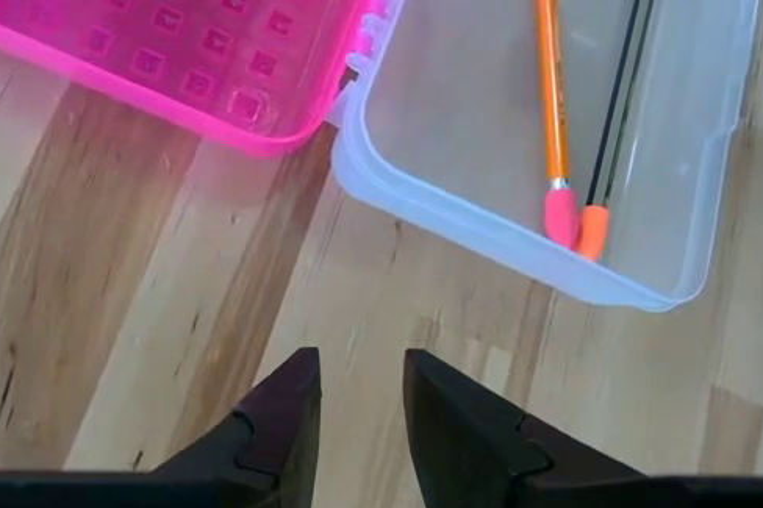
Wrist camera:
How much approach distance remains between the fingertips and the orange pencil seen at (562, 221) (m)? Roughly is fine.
0.09
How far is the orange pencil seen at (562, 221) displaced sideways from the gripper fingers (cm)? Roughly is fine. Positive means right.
8
